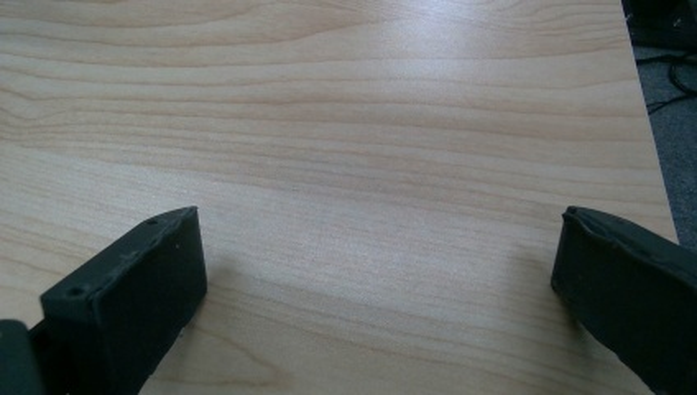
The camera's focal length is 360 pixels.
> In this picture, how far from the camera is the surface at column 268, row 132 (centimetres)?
The surface at column 268, row 132 sits about 11.9 centimetres away.
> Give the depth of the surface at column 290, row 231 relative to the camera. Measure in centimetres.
Approximately 10.3 centimetres.
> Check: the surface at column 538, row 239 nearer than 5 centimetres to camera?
no
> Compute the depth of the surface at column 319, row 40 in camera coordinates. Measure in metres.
Roughly 0.139 metres.
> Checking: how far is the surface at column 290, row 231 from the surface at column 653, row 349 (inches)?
~3.2 inches
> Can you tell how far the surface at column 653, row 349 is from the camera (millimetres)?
61 millimetres from the camera.
